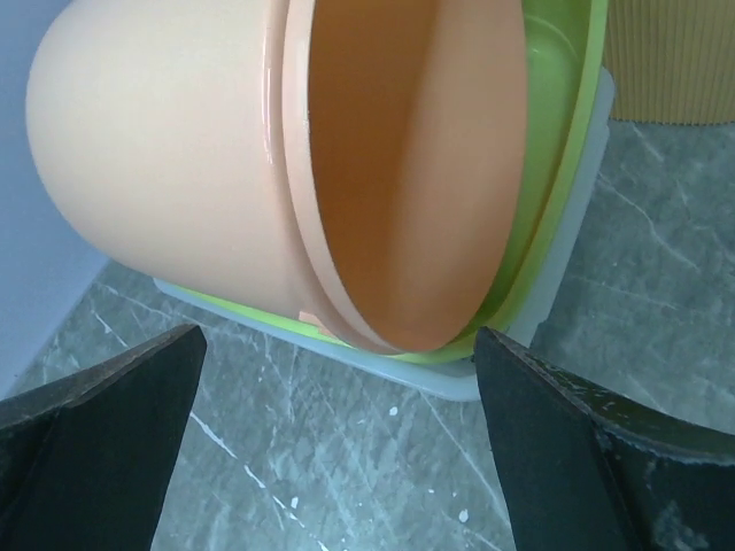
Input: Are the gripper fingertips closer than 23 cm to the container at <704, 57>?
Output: no
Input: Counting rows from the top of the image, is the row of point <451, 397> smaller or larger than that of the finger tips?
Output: larger
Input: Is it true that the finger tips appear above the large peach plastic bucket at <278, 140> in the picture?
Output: no
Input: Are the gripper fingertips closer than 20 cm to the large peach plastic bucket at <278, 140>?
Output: yes
